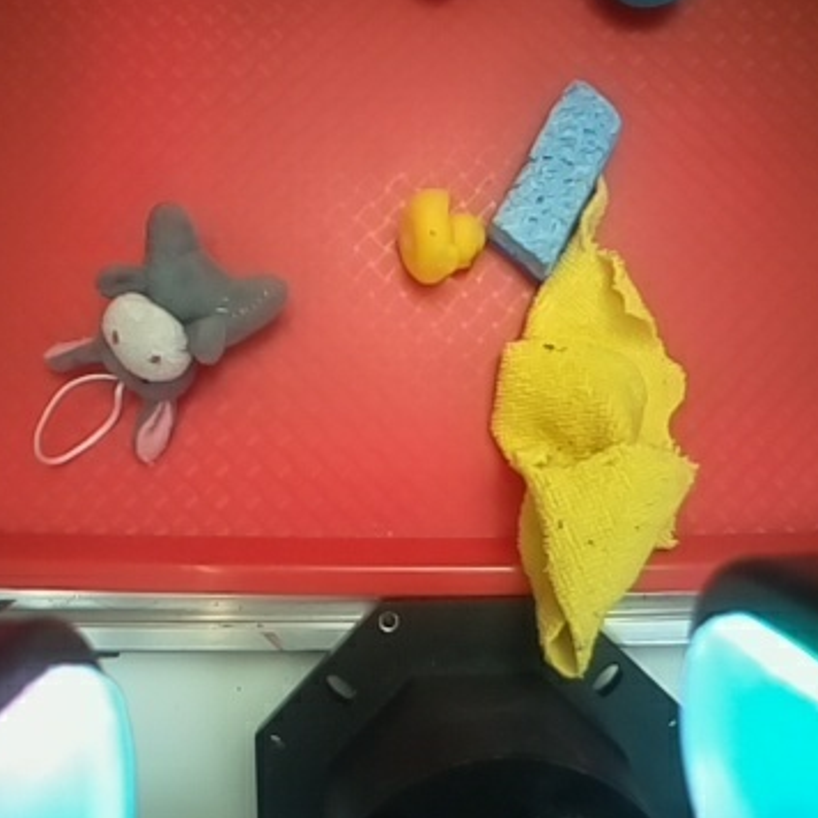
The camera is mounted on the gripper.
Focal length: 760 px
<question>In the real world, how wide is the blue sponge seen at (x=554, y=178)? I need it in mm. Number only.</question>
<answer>26</answer>
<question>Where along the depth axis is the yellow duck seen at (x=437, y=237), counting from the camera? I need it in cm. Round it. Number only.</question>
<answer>26</answer>
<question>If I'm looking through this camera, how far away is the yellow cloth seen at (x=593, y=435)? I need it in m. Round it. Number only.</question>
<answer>0.25</answer>
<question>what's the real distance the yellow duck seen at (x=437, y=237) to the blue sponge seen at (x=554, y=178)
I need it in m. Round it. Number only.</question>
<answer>0.05</answer>
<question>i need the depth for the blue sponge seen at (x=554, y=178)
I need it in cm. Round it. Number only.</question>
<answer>27</answer>
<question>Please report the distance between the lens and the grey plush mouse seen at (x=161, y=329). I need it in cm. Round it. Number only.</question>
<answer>25</answer>
